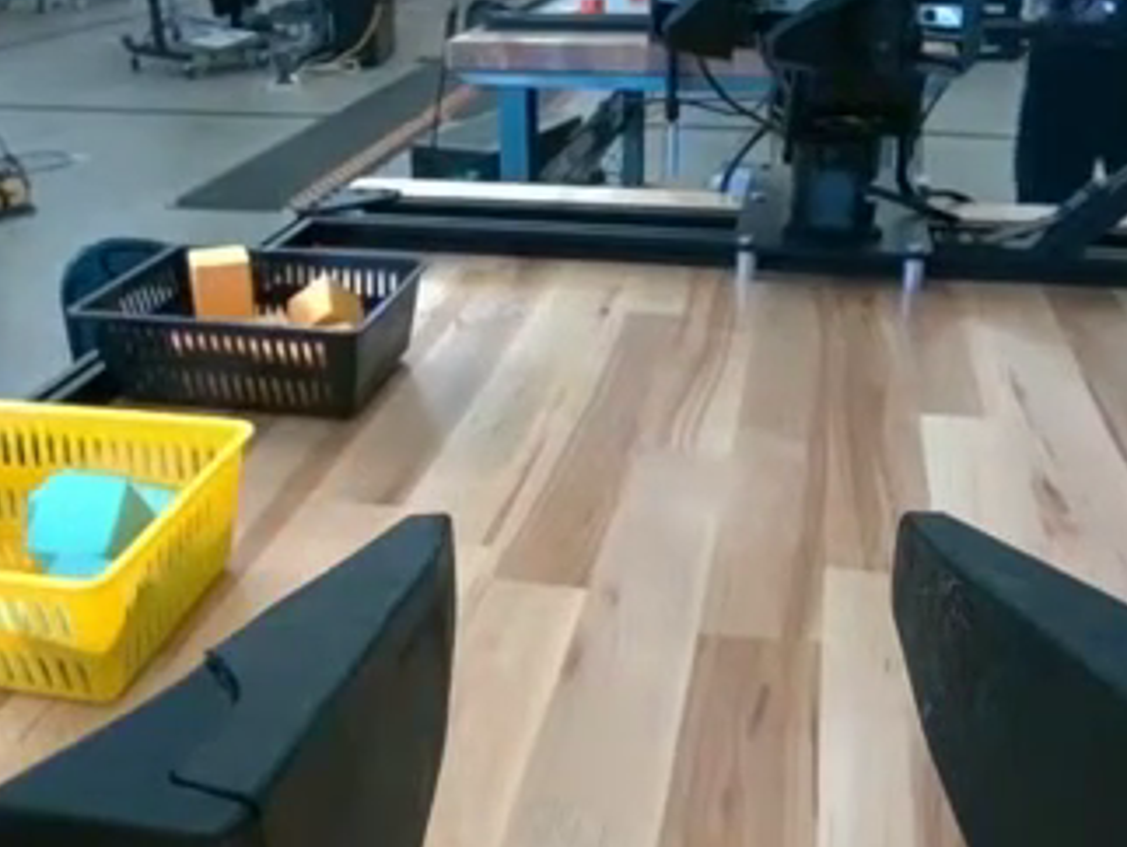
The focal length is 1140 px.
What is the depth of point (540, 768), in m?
0.35
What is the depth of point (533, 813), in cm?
33.2
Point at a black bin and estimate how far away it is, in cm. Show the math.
Pixel: (187, 362)
Edges: (71, 324), (406, 336)
Span in the image = √((406 − 71)² + (336 − 324)²) = 335 px
True span ≈ 17.0 cm
Depth = focal length × true span / span in the image = 1140 × 17.0 / 335 = 57.9 cm
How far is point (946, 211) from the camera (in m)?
0.82
